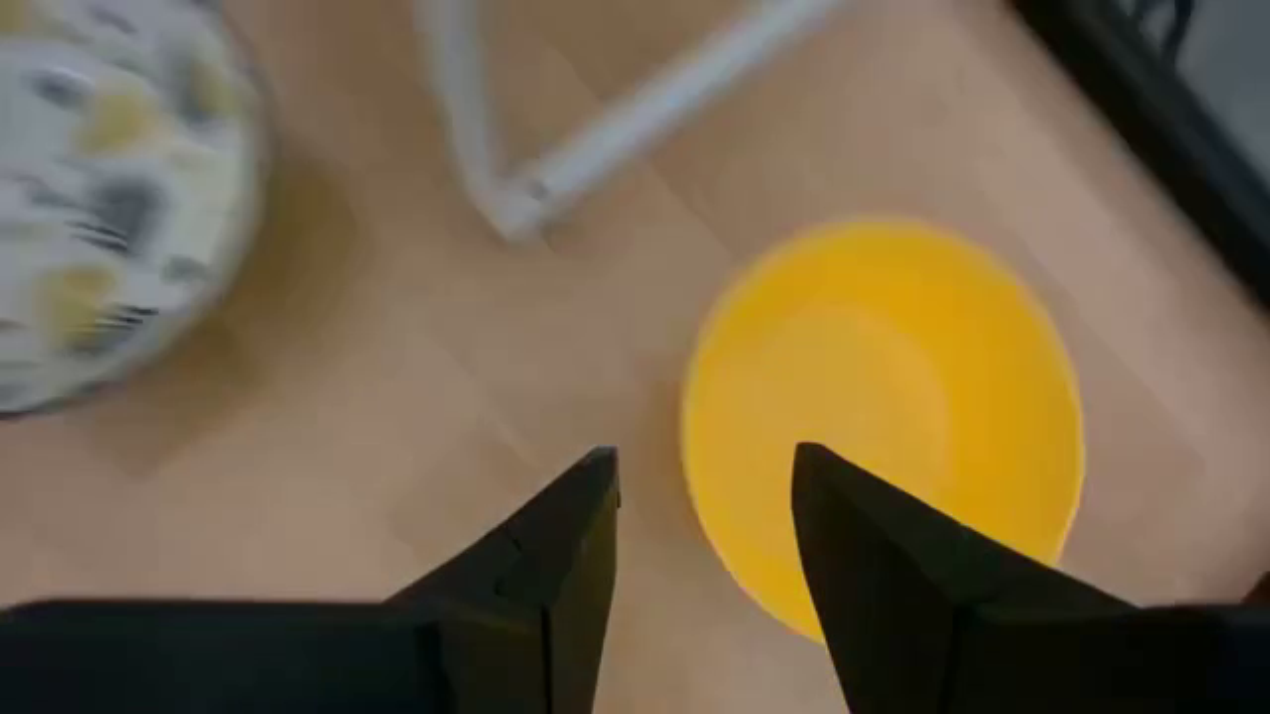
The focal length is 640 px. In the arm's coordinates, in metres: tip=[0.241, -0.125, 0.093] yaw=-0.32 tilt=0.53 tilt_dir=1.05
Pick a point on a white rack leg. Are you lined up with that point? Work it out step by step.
White rack leg: pixel (618, 119)
Where the gripper would land: (634, 467)
Offset right in the picture: about -0.007 m
Offset up in the picture: about 0.117 m
Picture right, in the arm's axes = (cos(yaw), sin(yaw)) = (cos(-0.32), sin(-0.32)) = (0.949, -0.315)
Picture up, in the arm's axes = (-sin(yaw), cos(yaw)) = (0.315, 0.949)
Move = offset right * picture right + offset up * picture up = -0.007 * (0.949, -0.315) + 0.117 * (0.315, 0.949) = (0.030, 0.113) m
New position = tip + move = (0.241, -0.125) + (0.030, 0.113) = (0.271, -0.012) m
Length of the move = sqrt(0.030^2 + 0.113^2) = 0.117 m
Lined up (within 0.02 m)? 0.117 >= 0.02, so no
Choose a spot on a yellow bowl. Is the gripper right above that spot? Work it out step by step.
Yellow bowl: pixel (903, 405)
Where the gripper would land: (634, 467)
Offset right in the picture: about 0.093 m
Offset up in the picture: about 0.021 m
Picture right, in the arm's axes = (cos(yaw), sin(yaw)) = (cos(-0.32), sin(-0.32)) = (0.949, -0.315)
Picture up, in the arm's axes = (-sin(yaw), cos(yaw)) = (0.315, 0.949)
Move = offset right * picture right + offset up * picture up = 0.093 * (0.949, -0.315) + 0.021 * (0.315, 0.949) = (0.095, -0.009) m
New position = tip + move = (0.241, -0.125) + (0.095, -0.009) = (0.336, -0.134) m
Length of the move = sqrt(0.095^2 + (-0.009)^2) = 0.095 m
Lined up (within 0.02 m)? 0.095 >= 0.02, so no
